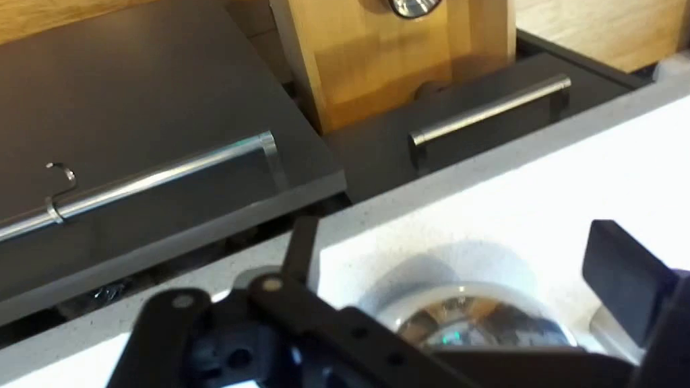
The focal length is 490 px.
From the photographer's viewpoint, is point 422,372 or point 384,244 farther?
point 384,244

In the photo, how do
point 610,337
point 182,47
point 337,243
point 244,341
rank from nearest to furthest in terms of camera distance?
point 244,341 < point 337,243 < point 610,337 < point 182,47

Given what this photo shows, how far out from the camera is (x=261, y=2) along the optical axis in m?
1.076

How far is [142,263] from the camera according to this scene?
14.26 inches

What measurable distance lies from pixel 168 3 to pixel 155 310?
3.267ft

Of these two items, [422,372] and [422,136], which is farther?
[422,136]

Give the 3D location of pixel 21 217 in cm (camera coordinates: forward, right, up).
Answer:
(35.5, -22.7, -1.6)

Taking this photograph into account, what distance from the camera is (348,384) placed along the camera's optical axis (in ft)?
0.282

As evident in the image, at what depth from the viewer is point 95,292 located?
1.204 feet

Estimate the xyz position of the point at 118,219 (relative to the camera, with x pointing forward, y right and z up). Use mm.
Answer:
(383, -172, -19)

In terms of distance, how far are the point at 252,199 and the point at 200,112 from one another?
0.592 ft

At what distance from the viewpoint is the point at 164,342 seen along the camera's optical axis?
9.5 cm

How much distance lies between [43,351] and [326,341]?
1.104 ft

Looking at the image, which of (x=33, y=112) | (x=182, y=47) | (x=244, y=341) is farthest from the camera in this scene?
(x=182, y=47)

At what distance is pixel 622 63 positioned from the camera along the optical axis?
5.689 ft

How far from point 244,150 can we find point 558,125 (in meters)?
0.277

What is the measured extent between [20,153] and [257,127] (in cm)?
25.5

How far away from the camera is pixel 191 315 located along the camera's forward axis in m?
0.102

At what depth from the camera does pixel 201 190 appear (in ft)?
1.298

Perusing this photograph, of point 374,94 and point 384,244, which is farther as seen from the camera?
point 374,94

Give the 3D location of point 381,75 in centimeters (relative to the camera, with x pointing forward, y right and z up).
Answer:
(65.6, 4.9, 15.9)

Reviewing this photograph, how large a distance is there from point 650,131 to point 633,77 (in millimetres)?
87

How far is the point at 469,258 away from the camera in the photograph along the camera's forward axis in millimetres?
437
